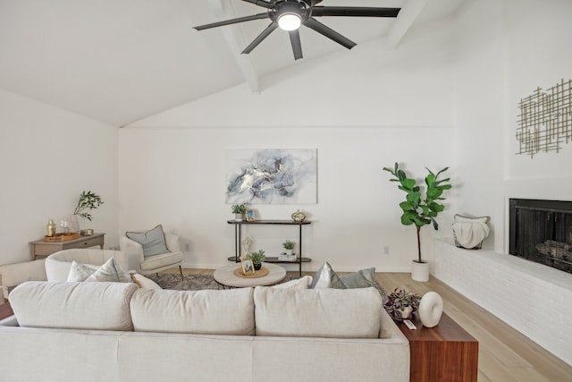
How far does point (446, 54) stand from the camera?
16.5 feet

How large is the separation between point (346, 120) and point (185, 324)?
4.22 metres

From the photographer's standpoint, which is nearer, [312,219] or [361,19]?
[361,19]

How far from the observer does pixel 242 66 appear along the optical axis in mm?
4109

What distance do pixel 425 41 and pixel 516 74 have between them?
5.86 ft

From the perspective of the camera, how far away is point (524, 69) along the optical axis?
11.5 feet

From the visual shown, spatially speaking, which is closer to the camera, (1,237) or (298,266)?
(1,237)

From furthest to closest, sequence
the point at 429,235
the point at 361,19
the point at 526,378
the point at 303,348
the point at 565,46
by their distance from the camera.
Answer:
the point at 429,235
the point at 361,19
the point at 565,46
the point at 526,378
the point at 303,348

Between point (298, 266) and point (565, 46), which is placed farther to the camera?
point (298, 266)

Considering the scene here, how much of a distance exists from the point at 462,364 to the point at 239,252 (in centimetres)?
393

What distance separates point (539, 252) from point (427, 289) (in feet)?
4.50

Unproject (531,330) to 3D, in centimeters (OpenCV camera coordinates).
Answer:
(221, 125, 286)

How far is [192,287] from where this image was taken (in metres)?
4.18

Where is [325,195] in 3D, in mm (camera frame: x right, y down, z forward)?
(639, 72, 5105)

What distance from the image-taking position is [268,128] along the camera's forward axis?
202 inches

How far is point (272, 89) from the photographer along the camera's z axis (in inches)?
202

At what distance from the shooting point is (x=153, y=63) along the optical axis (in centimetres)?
373

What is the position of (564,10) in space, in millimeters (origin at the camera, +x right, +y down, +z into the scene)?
(2629, -1705, 3000)

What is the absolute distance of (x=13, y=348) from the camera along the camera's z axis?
5.03 ft

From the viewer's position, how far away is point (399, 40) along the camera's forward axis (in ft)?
15.7

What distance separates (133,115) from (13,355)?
4147 mm

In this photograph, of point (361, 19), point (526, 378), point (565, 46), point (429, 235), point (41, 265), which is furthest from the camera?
point (429, 235)

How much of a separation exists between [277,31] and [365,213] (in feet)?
9.62
